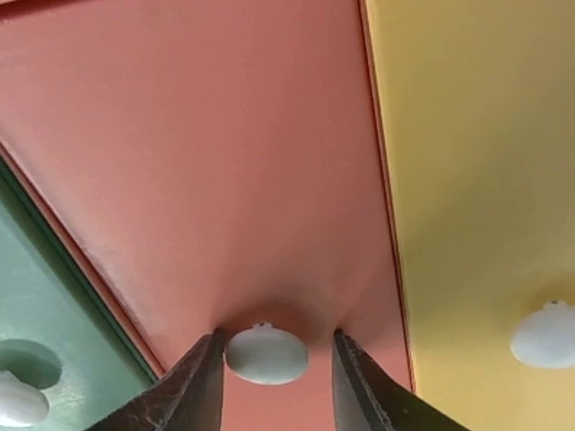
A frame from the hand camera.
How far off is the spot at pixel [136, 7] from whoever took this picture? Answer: About 3.5 in
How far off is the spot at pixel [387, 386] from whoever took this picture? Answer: About 4.0 in
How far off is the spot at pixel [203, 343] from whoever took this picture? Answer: About 5.2 in
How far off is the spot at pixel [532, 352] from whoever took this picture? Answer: About 5.1 in
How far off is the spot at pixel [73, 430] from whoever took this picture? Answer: About 6.7 in
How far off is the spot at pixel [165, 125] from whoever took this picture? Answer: About 4.0 in
